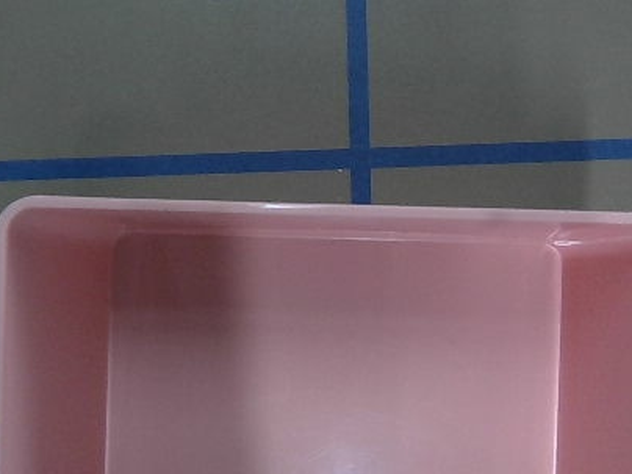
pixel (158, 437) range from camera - 0.355 m.
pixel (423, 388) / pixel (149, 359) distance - 0.135 m.
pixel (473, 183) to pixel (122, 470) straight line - 0.222 m.
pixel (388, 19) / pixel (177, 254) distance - 0.154 m.
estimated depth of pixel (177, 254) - 0.355 m.
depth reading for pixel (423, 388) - 0.351 m.
